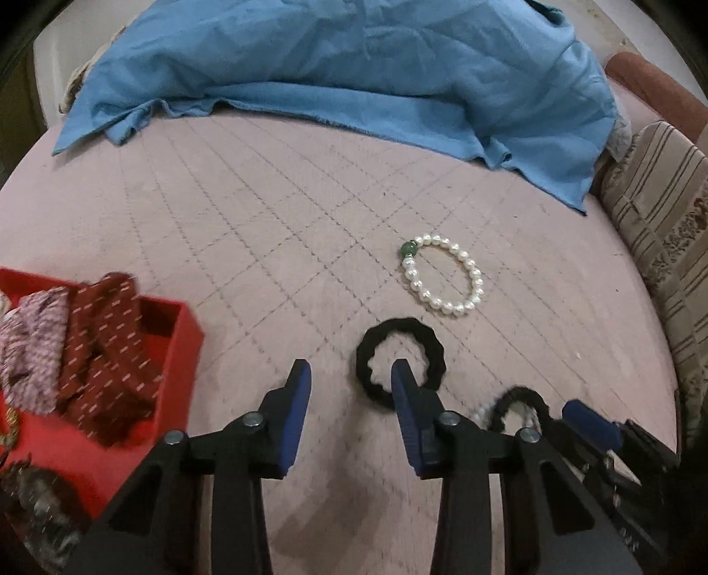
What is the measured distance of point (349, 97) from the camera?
0.936 ft

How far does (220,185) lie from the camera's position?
0.652ft

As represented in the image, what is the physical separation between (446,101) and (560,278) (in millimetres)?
285

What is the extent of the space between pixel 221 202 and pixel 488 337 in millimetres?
226

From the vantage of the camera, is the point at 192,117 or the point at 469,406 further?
the point at 192,117

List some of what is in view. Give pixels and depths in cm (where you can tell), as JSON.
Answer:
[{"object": "striped cushion", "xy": [664, 230]}, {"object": "red tray", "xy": [177, 350], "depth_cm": 10.1}, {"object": "black scrunchie", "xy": [364, 358], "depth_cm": 14.6}, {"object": "white pearl bracelet", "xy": [445, 277]}, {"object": "blue cloth", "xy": [354, 67], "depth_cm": 25.8}]

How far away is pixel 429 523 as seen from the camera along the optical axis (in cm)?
10.5

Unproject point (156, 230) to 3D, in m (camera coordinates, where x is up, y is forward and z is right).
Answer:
(0.050, 0.164, -0.149)

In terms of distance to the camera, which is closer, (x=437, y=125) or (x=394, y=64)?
(x=394, y=64)

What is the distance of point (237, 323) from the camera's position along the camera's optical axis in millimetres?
145

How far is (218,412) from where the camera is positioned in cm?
11.8

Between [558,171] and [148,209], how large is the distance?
582 mm

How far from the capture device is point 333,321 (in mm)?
159

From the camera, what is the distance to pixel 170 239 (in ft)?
0.535

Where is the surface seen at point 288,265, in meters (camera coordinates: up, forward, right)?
(0.020, 0.172, -0.041)

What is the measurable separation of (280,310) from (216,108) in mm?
340

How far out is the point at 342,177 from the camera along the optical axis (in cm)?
22.9

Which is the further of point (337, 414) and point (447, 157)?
point (447, 157)
